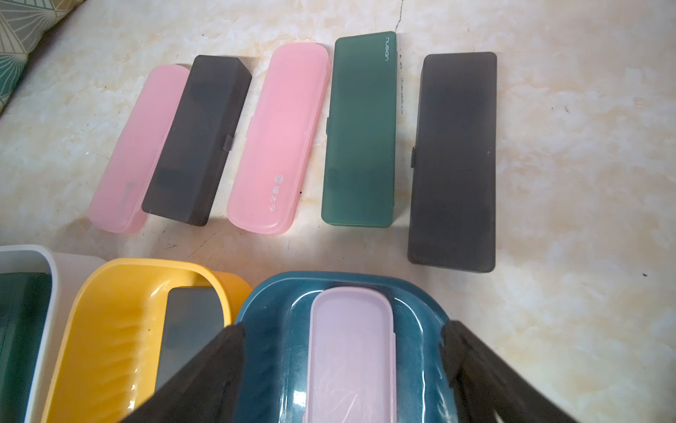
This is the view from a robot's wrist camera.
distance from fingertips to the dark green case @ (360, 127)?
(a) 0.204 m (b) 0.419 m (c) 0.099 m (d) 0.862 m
(a) 0.204 m
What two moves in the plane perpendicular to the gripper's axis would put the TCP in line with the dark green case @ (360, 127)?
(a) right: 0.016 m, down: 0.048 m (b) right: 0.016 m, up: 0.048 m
(b) right: 0.016 m, up: 0.048 m
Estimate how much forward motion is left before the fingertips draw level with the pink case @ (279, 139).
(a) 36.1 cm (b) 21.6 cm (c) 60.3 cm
(b) 21.6 cm
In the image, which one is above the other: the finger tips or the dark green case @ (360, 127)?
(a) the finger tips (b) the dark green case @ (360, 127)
(b) the dark green case @ (360, 127)
